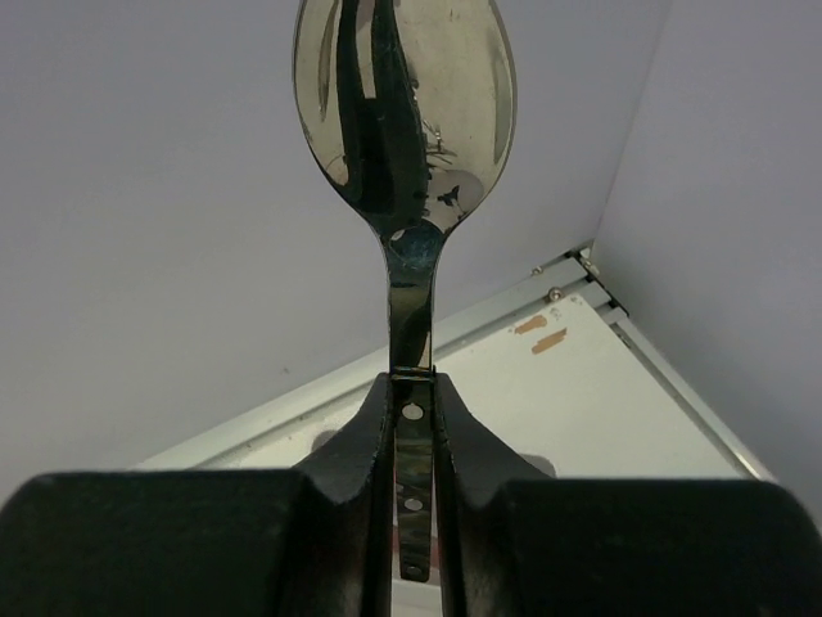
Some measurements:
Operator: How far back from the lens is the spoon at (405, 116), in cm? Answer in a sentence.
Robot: The spoon at (405, 116) lies at roughly 9.9 cm from the camera.
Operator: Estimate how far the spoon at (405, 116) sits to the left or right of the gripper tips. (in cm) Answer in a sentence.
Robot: To line the gripper up with the spoon at (405, 116), it needs to move 0.2 cm to the left.
